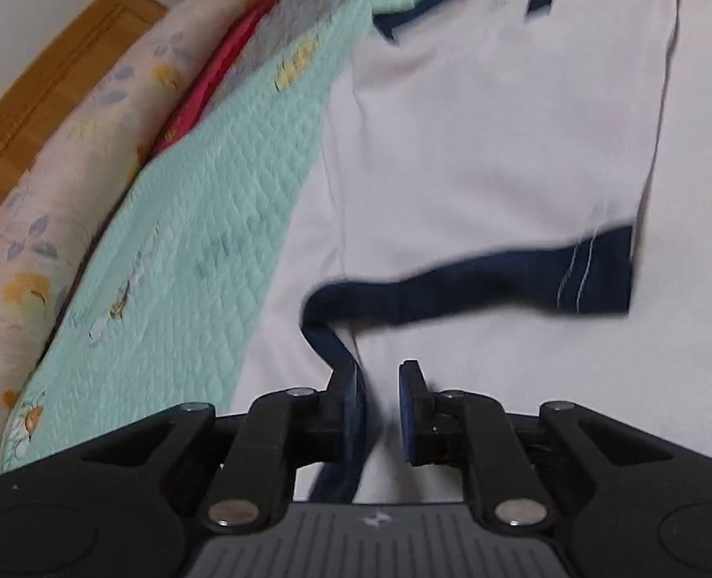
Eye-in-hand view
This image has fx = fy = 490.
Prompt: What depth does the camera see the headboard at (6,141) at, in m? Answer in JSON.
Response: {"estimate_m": 1.086}

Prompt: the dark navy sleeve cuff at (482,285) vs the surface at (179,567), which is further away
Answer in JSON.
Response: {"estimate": "dark navy sleeve cuff at (482,285)"}

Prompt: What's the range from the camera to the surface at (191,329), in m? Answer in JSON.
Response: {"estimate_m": 0.392}

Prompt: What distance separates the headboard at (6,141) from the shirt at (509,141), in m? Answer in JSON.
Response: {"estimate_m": 1.433}

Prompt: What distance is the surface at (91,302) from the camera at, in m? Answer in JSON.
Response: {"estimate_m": 0.764}

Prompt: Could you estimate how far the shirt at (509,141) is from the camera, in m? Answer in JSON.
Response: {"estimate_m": 0.210}

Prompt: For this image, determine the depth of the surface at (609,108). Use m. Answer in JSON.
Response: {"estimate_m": 0.173}

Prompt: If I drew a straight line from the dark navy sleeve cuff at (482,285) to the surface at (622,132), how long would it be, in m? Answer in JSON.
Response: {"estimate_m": 0.084}

